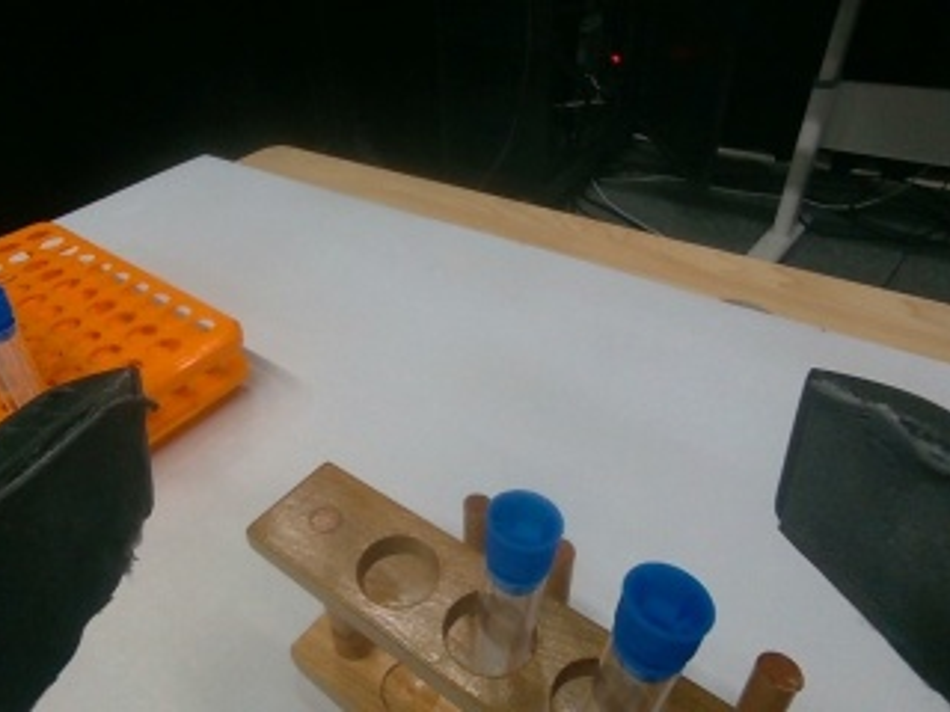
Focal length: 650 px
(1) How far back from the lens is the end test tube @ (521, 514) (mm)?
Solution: The end test tube @ (521, 514) sits about 139 mm away.
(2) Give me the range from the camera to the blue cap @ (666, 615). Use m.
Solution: Maybe 0.120 m.
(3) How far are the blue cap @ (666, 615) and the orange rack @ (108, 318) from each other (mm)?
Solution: Looks like 332 mm.
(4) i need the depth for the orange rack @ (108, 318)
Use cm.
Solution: 36.4 cm.
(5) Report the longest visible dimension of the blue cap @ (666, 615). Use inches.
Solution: That's around 0.8 in.
